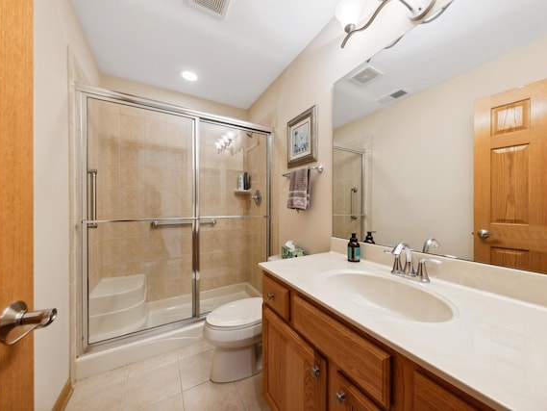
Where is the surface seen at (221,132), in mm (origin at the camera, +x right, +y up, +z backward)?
(-538, 774, -2237)

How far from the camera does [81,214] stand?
1.43 metres

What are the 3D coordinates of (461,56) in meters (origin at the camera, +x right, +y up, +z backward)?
(0.76, 0.60, -0.80)

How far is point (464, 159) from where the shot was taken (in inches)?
31.5

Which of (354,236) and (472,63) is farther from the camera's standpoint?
(354,236)

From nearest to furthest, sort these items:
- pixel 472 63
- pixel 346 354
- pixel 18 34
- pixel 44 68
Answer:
pixel 18 34, pixel 346 354, pixel 472 63, pixel 44 68

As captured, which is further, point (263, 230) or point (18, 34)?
point (263, 230)

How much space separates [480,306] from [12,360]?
3.72ft

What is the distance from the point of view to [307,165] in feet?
5.27

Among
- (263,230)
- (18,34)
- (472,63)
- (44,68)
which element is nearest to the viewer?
(18,34)

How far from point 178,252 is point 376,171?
6.50 feet

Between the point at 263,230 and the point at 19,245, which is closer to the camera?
the point at 19,245

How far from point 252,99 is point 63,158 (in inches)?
70.2

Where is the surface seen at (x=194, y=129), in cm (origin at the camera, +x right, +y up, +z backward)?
(-69, 68, -189)

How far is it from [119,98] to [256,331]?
6.11 ft

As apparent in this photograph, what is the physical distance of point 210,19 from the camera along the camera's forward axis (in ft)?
4.62

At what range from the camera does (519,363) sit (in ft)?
1.31

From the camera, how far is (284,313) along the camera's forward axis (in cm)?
89

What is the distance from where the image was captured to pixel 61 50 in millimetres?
1200

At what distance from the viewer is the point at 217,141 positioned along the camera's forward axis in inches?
90.0

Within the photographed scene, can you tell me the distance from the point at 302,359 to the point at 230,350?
2.50 ft

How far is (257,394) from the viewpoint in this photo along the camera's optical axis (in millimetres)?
1233

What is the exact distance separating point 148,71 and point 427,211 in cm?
242
